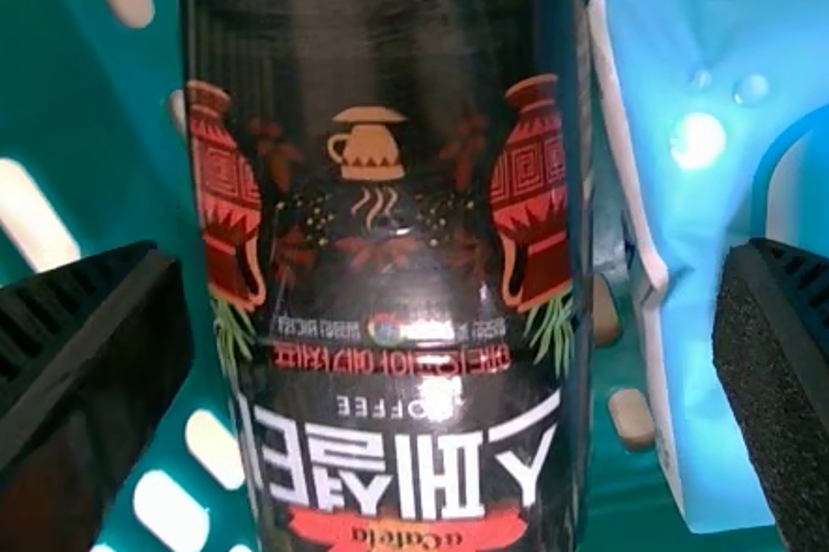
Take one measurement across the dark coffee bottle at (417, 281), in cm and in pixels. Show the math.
Real span ≈ 6.0 cm
Opposite edges: (211, 290), (590, 274)
Span in pixels = √((590 - 211)² + (290 - 274)²) = 379 px
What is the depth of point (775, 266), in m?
0.11
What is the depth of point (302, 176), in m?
0.10
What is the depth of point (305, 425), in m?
0.11
